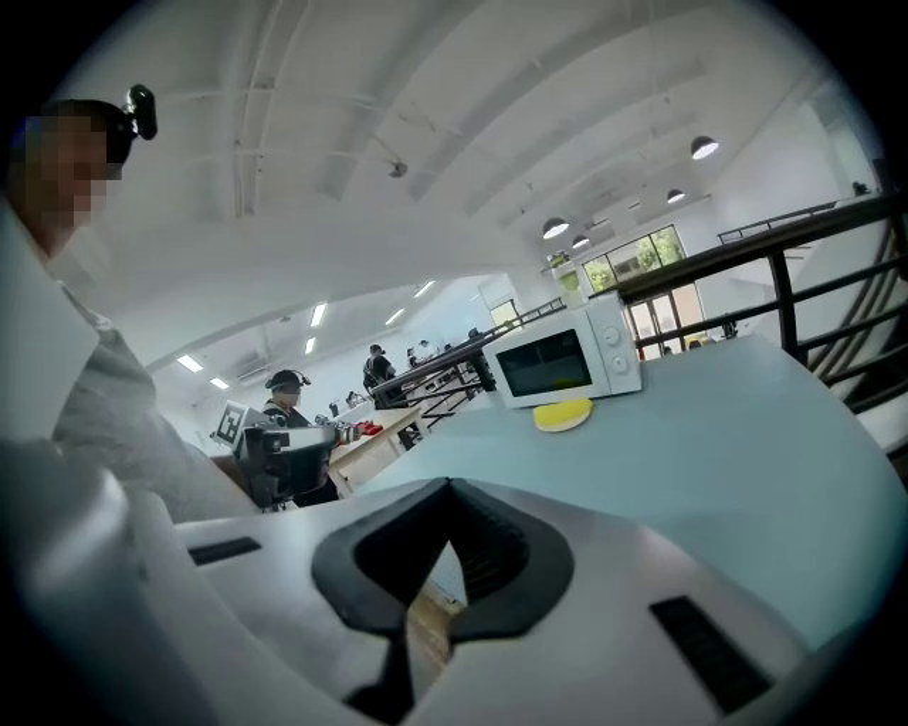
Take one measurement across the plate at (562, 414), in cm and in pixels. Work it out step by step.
True span ≈ 15.3 cm
Opposite edges: (533, 422), (591, 411)
Span in pixels = √((591 − 533)² + (422 − 411)²) = 59 px
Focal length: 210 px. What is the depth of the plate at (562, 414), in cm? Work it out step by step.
Distance from the camera = focal length × true span ÷ span in pixels = 210 × 15.3 ÷ 59 = 54.5 cm
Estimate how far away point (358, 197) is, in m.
2.433
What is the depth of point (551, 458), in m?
0.420
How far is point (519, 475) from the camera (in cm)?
42.1
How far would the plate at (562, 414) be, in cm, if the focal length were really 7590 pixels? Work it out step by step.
Distance from the camera = focal length × true span ÷ span in pixels = 7590 × 15.3 ÷ 59 = 1968.3 cm
